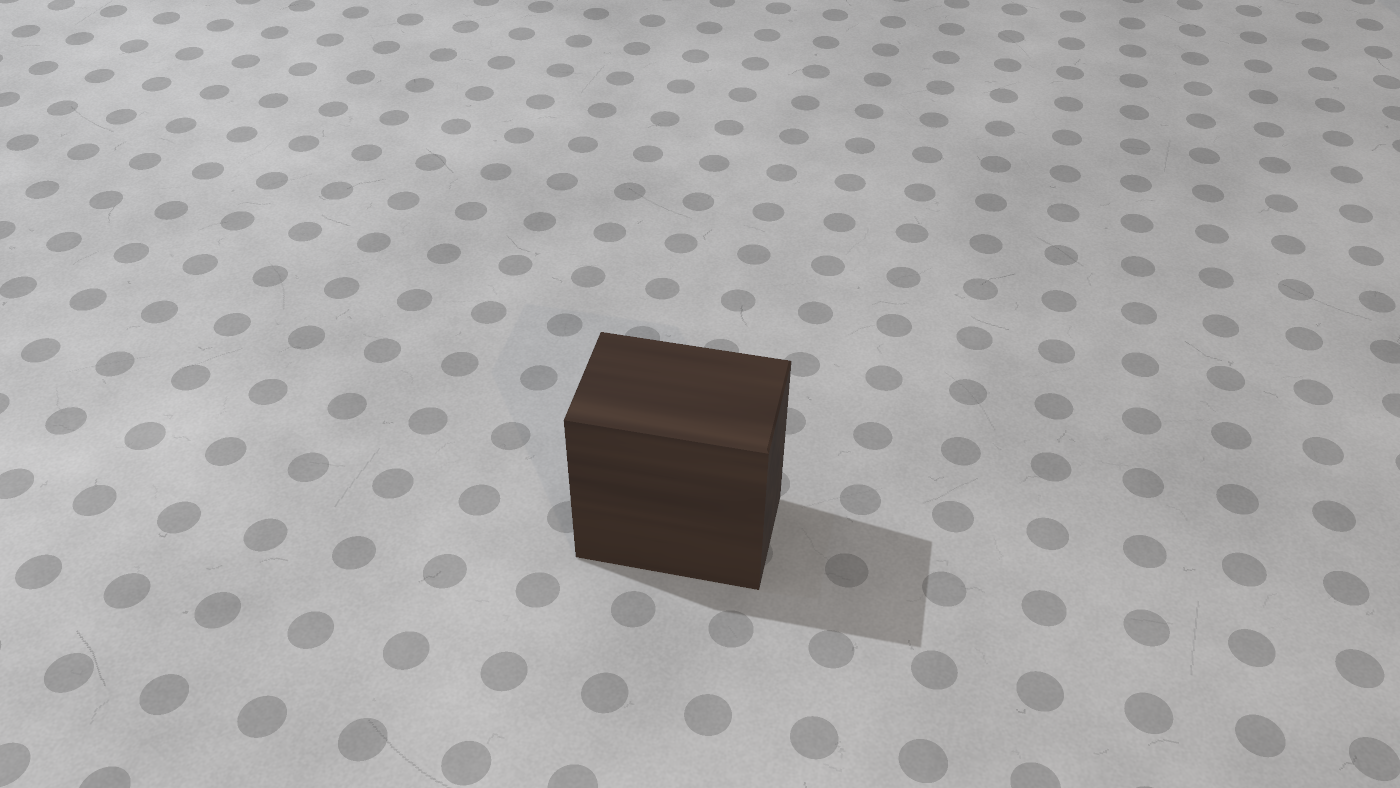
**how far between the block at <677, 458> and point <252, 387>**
About 131 mm.

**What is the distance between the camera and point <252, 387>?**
About 323 mm.

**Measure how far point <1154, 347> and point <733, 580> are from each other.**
About 141 mm apart.

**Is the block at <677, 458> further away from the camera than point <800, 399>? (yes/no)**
No.

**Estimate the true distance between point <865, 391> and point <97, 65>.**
Best guess: 301 mm.

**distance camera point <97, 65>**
Its depth is about 441 mm.

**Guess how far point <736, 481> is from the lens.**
The camera is 255 mm from point <736, 481>.

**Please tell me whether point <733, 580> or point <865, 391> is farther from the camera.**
The farther one is point <865, 391>.

